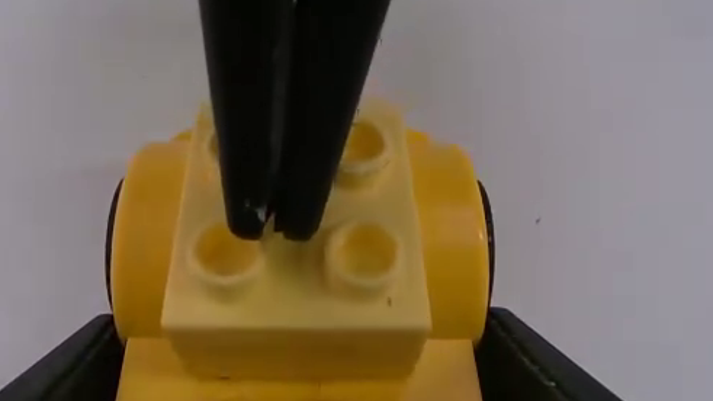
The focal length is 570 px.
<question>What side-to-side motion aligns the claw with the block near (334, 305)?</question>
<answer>Right by 4 millimetres.</answer>
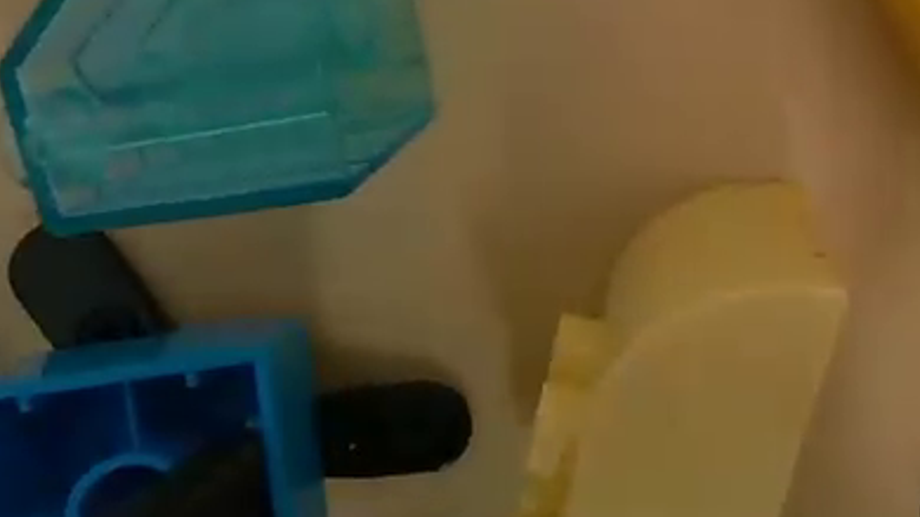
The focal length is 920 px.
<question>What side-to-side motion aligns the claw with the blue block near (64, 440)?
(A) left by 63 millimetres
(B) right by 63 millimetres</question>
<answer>A</answer>
